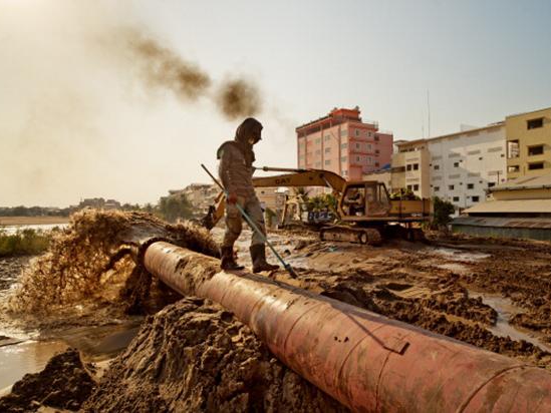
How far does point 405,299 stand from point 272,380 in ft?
16.2

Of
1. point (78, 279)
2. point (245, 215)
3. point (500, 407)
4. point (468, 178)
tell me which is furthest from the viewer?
point (468, 178)

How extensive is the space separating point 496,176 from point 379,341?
142ft

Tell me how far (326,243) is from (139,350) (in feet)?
42.3

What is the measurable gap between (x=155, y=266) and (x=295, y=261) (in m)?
7.18

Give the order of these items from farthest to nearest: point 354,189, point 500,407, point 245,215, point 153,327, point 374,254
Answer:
point 354,189 > point 374,254 > point 245,215 > point 153,327 > point 500,407

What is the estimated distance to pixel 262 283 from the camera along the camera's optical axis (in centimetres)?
364

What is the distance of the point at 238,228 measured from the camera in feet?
15.7

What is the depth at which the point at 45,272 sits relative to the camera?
7.65m

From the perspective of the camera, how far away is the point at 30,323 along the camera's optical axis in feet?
21.4

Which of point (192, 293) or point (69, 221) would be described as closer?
point (192, 293)

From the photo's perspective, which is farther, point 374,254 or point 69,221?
point 374,254

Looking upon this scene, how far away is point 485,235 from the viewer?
2022cm

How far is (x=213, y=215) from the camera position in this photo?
36.9 feet

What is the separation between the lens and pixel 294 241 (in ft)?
65.6

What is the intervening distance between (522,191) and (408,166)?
23.4 meters

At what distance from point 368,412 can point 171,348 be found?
1832mm

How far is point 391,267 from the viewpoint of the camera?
10.6 meters

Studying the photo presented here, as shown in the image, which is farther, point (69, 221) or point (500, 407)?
point (69, 221)

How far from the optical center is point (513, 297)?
24.1 feet

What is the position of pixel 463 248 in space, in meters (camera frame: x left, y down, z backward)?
(-7.44, 1.65, -15.15)

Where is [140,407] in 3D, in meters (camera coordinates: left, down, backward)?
(1.01, 1.51, -2.92)

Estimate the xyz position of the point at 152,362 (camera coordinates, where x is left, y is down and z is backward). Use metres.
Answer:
(1.07, 1.36, -3.38)
